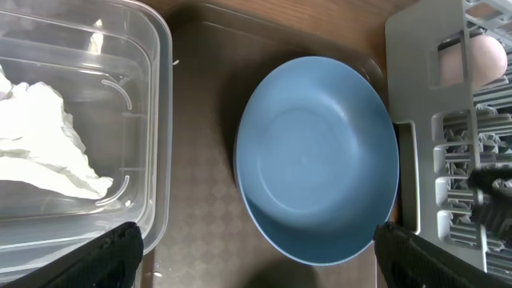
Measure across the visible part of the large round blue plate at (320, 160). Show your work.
True span ~ 19.8 cm
Edge pixels: (316, 57), (316, 265)
Span in the image = 265 - 57 = 208 px
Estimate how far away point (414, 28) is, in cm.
35.2
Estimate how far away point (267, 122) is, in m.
0.275
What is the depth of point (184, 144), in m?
0.240
